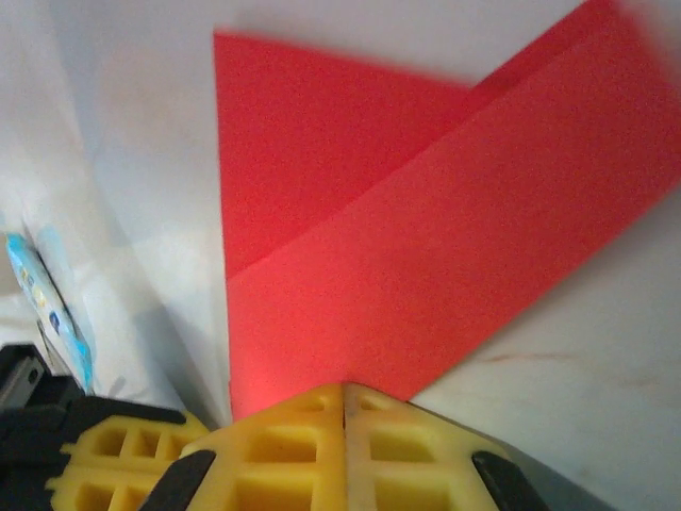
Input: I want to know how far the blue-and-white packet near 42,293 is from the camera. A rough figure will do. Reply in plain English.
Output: 36 centimetres or so.
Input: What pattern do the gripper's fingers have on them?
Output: They have rows of open, recessed cells separated by ribs.
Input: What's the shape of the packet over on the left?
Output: It's long and narrow, like a slim stick.
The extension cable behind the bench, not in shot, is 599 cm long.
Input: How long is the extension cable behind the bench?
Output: 599 cm
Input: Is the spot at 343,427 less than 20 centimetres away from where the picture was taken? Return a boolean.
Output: true
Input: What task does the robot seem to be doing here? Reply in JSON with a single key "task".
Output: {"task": "folding or handling a red sheet"}
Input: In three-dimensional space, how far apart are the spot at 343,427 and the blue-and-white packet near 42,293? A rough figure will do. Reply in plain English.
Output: Around 39 centimetres, point to point.
